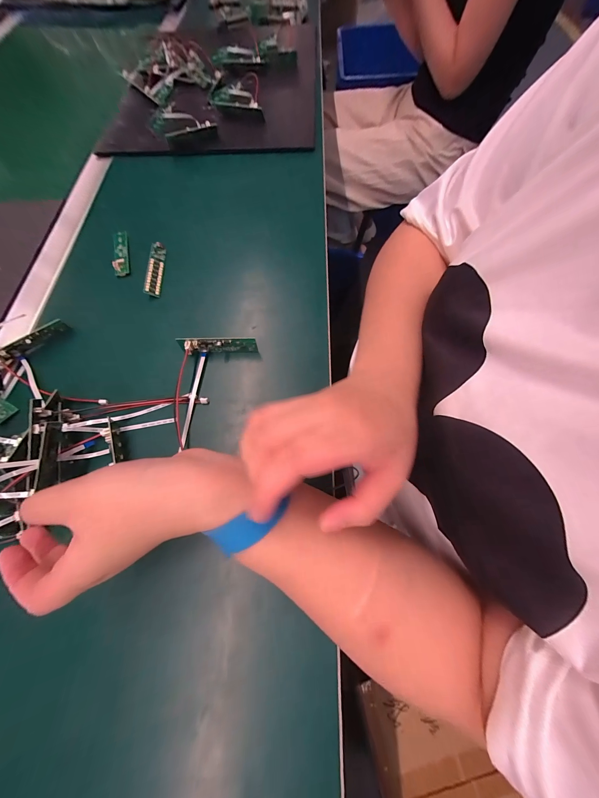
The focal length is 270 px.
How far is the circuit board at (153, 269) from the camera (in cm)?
34.8
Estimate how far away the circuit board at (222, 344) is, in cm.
29.3
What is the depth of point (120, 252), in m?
0.356
